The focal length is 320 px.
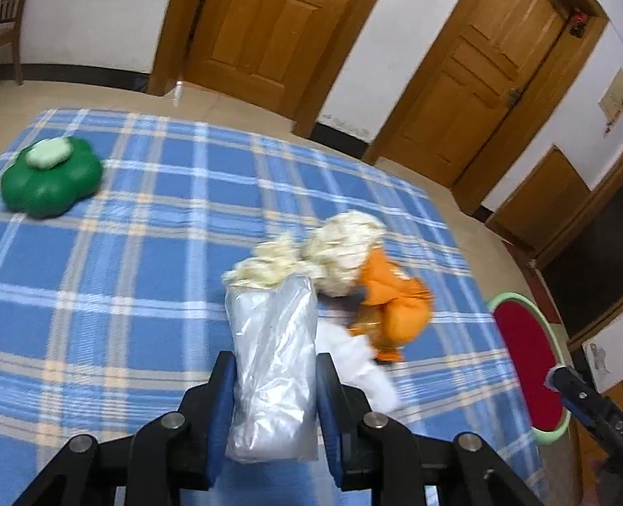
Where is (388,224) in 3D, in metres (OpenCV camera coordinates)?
(0.090, -0.034, 0.360)

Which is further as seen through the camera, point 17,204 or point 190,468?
point 17,204

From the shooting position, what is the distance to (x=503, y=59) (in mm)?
1520

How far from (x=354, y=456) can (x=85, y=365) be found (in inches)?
6.04

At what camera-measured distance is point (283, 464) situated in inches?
5.78

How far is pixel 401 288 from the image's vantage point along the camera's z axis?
22.1cm

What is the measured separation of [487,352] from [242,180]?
31.3cm

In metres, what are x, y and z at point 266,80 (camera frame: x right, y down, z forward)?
(-0.249, -1.065, 1.719)

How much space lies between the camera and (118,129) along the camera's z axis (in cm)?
28.1

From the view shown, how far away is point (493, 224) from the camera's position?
2.225 metres

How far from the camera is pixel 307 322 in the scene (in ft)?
0.405

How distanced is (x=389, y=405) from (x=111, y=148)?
0.324 meters

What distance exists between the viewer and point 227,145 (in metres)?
0.336

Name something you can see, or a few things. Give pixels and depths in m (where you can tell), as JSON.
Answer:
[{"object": "table", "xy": [78, 300], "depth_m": 0.155}, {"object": "white wad", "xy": [355, 362], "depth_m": 0.168}, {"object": "green clover-shaped box", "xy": [49, 180], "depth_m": 0.170}, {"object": "clear plastic bag", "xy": [273, 367]}]

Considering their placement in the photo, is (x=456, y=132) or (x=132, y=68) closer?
(x=132, y=68)

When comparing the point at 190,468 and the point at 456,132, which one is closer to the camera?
the point at 190,468

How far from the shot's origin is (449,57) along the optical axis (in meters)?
1.552

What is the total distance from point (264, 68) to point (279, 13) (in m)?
0.374
